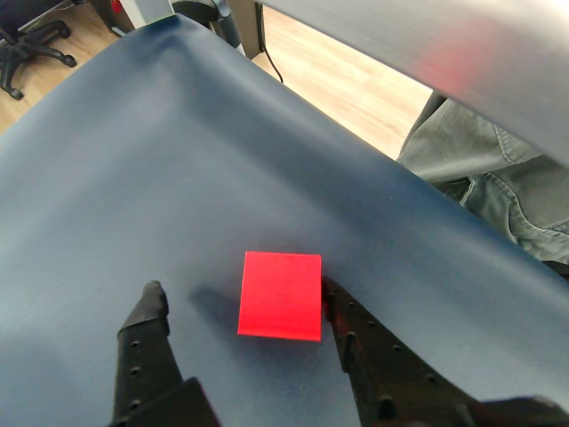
What is the depth value of the surface at (154,269)? In cm, please. 13.7
What is the depth value of the surface at (229,256)? In cm, please. 13.8
What is the depth value of the surface at (146,221)? In cm, please. 14.4
What is the depth value of the surface at (380,185)? In cm, please. 14.8
